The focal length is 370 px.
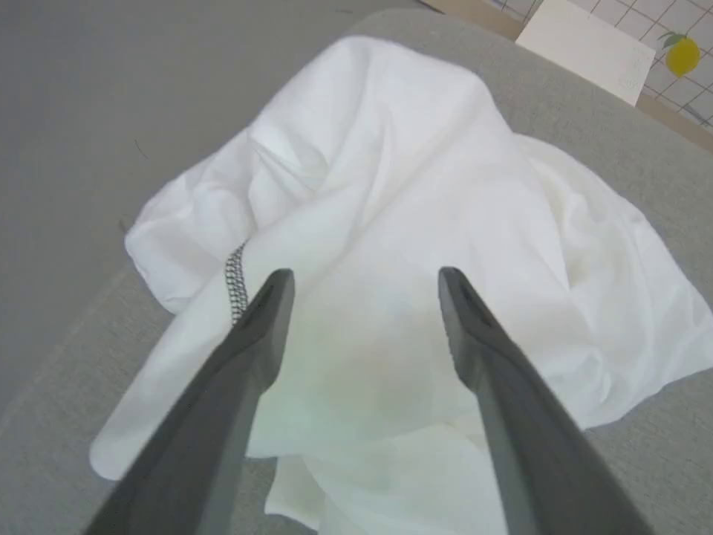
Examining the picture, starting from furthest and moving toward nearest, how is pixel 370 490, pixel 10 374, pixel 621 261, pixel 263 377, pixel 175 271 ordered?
pixel 10 374 > pixel 175 271 > pixel 621 261 > pixel 370 490 > pixel 263 377

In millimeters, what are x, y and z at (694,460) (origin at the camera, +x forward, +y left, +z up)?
(187, -178, -102)

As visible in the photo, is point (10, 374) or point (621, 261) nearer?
point (621, 261)

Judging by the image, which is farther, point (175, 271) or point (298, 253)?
point (175, 271)

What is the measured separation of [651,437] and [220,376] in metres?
0.228

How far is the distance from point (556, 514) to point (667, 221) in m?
0.264

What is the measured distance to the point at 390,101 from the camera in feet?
0.463

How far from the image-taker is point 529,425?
0.211 ft

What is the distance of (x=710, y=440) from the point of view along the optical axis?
19.1 centimetres

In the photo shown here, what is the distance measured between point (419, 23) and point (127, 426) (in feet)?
1.131

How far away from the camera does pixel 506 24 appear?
2.358 ft

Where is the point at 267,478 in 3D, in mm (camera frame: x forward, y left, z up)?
(177, 43, -102)

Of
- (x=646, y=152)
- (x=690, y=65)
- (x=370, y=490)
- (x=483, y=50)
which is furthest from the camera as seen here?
(x=690, y=65)

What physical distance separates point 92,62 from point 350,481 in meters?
0.913

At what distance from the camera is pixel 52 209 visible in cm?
60.2

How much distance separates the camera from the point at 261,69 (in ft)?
2.302

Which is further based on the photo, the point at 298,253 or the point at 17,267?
the point at 17,267

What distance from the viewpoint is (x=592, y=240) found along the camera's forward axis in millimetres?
163

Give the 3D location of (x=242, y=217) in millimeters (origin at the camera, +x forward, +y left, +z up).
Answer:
(173, 55, 24)

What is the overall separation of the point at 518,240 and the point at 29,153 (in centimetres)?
84.1

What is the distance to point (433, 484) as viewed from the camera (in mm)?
119

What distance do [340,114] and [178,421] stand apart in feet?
0.408

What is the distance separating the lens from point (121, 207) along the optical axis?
0.611 meters
